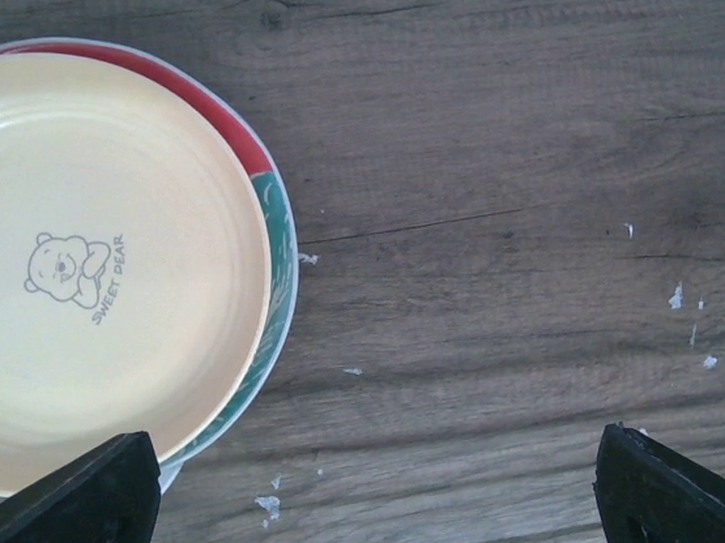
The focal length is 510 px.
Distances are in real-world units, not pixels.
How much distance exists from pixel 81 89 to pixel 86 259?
0.264 ft

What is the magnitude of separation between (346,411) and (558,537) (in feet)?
0.481

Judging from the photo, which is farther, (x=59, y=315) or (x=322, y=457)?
(x=322, y=457)

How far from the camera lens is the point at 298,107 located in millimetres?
304

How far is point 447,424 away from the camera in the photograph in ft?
0.972

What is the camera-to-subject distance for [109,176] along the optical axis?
0.834 feet

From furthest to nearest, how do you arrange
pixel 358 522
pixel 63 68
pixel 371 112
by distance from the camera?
pixel 371 112 → pixel 358 522 → pixel 63 68

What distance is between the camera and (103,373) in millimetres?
253

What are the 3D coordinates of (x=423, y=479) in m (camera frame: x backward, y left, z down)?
(-0.292, -0.035, 0.120)

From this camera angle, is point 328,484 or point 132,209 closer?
point 132,209

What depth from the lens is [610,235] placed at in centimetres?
31.6

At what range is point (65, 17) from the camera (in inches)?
11.67

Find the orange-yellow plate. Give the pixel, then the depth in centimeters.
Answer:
(96, 272), 25.4 centimeters

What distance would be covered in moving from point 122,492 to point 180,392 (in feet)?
0.582

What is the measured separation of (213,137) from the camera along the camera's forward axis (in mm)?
239

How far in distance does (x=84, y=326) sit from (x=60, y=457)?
62 mm

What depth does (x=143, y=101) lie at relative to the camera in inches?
9.49

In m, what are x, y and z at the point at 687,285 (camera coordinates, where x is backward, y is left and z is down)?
(-0.317, -0.206, 0.009)
